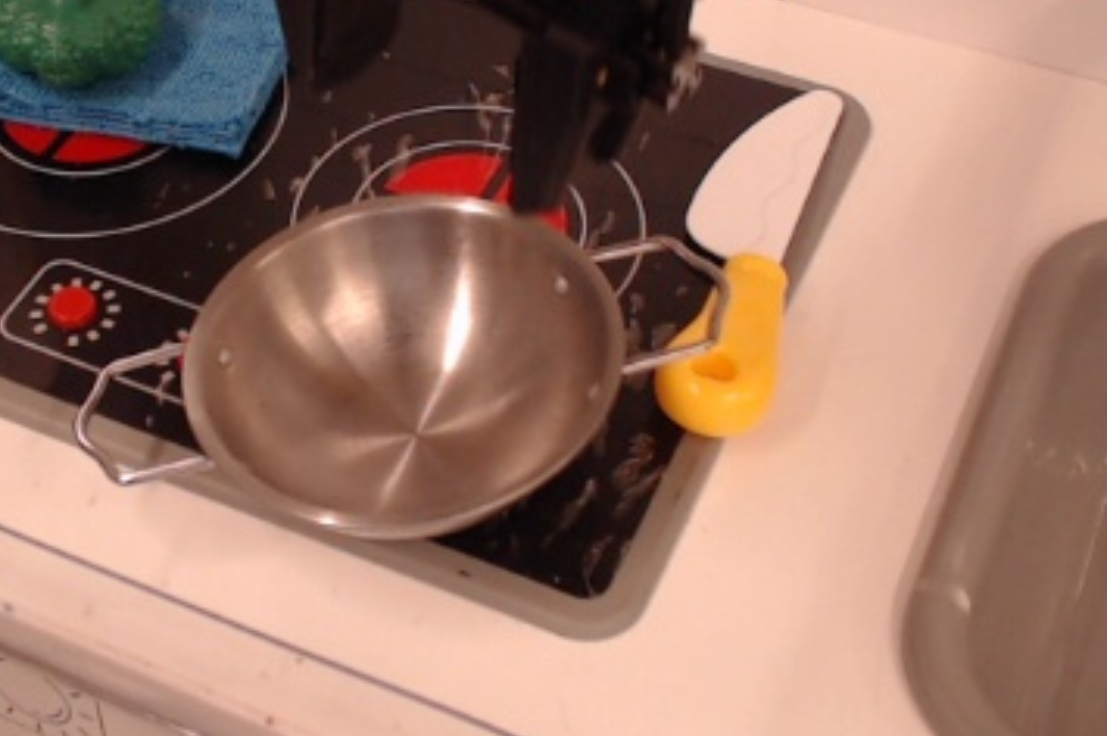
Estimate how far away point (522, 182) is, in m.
0.359
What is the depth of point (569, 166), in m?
0.349
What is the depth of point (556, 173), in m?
0.351
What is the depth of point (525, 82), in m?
0.339
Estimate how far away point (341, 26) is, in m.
0.383
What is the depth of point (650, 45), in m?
0.329
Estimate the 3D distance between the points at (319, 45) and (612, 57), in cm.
7.3
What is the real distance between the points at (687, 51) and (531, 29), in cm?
2.7
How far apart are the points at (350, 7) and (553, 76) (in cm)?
6.5
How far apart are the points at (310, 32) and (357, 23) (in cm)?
1.4
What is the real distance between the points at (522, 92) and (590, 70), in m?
0.017
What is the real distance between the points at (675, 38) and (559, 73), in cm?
2.1
